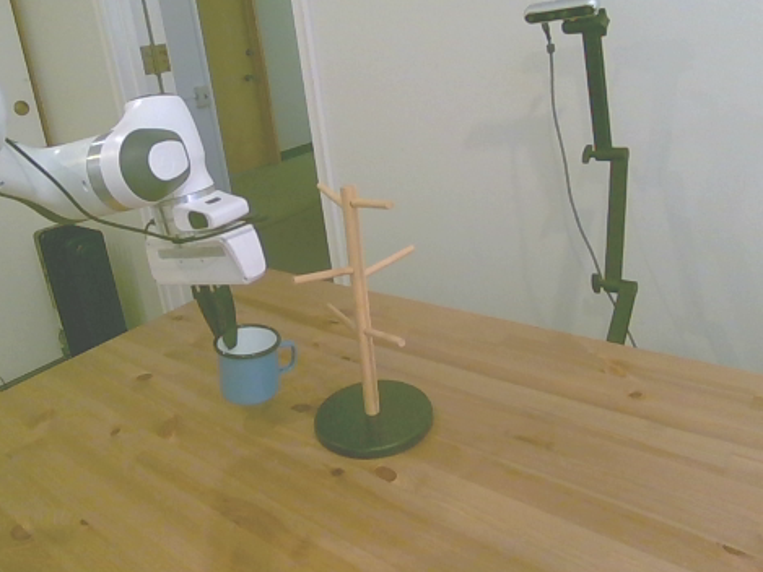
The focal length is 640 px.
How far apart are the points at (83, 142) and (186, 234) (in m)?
0.17
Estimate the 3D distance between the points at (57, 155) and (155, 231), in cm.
19.3
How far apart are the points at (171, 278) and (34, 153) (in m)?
0.25
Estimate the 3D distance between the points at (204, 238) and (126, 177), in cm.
13.7
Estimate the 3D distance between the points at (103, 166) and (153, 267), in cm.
23.5
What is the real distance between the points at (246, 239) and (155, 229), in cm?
17.6
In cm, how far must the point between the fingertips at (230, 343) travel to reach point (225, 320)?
4.2
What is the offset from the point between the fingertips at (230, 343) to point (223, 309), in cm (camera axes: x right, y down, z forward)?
-0.4, -5.2, -2.6
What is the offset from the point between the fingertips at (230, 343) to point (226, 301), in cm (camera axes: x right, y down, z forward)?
0.0, -6.2, -2.2
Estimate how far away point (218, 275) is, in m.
0.82
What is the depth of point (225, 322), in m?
0.86
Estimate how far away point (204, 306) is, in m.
0.87
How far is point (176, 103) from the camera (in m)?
0.81
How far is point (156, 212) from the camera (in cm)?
81.5
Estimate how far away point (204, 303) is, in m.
0.87
